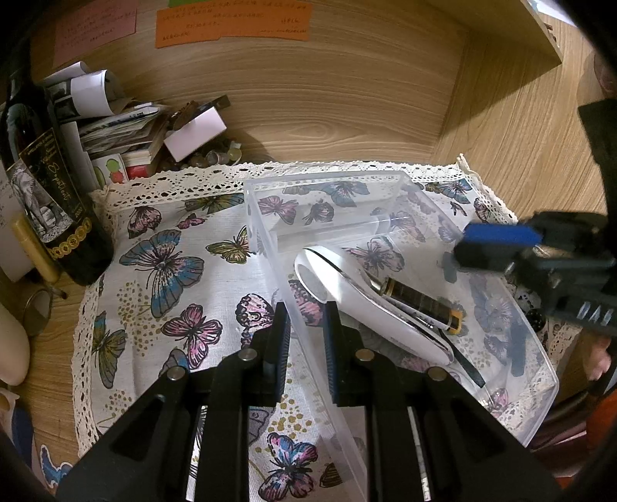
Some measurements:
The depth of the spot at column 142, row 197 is 22 cm.
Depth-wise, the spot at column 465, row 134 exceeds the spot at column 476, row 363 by 19 cm.
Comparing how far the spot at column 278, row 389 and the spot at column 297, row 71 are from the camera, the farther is the spot at column 297, row 71.
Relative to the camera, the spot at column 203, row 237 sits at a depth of 22 cm.
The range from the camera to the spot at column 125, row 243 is 21 cm.
